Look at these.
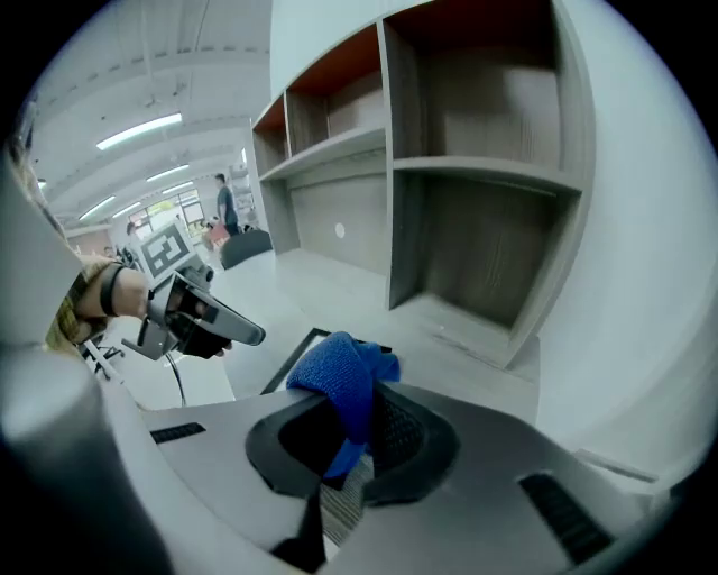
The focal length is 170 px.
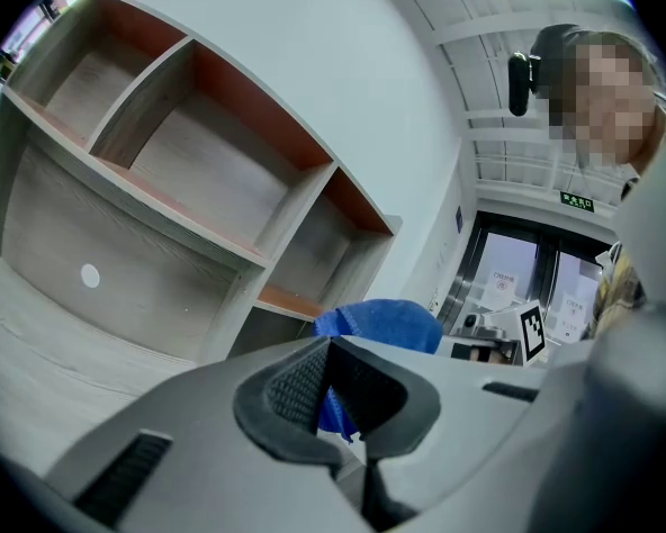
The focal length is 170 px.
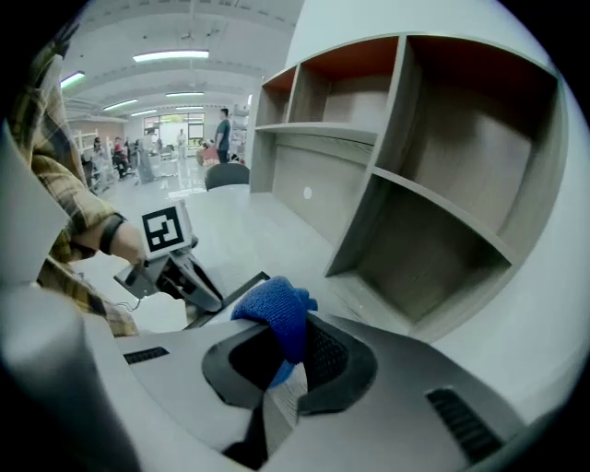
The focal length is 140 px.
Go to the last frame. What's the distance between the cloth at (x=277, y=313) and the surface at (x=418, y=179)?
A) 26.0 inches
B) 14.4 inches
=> B) 14.4 inches
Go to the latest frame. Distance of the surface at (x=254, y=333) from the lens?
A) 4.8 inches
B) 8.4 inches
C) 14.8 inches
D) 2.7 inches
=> D) 2.7 inches
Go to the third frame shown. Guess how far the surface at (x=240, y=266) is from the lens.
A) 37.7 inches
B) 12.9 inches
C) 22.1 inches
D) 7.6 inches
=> B) 12.9 inches
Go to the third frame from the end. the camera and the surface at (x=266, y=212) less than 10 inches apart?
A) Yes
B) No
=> B) No
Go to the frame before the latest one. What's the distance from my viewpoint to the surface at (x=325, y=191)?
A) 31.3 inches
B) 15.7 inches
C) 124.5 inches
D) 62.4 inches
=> B) 15.7 inches
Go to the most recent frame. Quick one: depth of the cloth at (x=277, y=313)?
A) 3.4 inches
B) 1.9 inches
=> A) 3.4 inches
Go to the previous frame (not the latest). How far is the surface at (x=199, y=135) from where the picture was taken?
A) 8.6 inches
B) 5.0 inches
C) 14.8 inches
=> A) 8.6 inches
